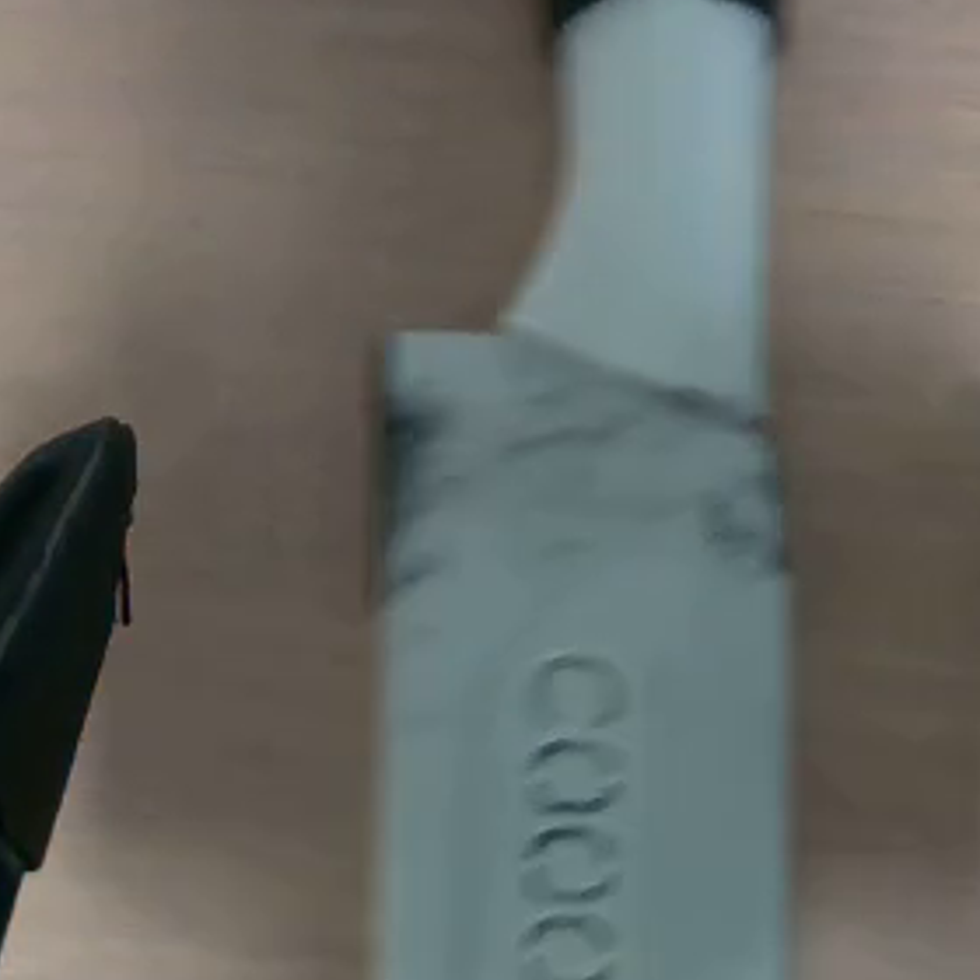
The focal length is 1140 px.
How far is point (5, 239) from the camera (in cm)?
14.3
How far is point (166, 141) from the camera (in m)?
0.145
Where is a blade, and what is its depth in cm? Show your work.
Pixel: (586, 561)
Edges: (385, 712), (784, 716)
Size in pixels = √((784 − 385)² + (716 − 712)²) = 399 px
True size ≈ 4.2 cm
Distance = focal length × true size / size in pixels = 1140 × 4.2 / 399 = 12.0 cm
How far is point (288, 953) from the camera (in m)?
0.128
